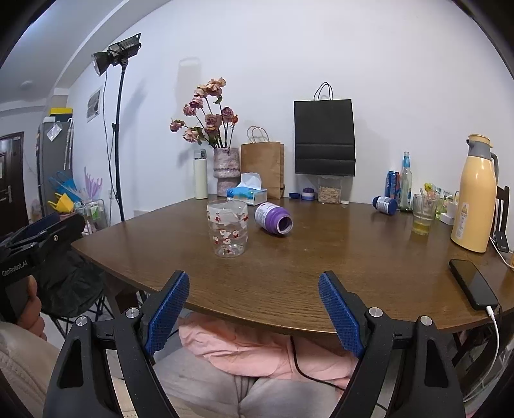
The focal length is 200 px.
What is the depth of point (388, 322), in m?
0.06
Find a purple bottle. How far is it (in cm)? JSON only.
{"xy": [274, 219], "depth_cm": 42.2}
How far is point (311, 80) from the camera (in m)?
0.75
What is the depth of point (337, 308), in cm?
8.2
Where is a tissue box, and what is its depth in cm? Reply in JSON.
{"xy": [247, 193], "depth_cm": 74.0}
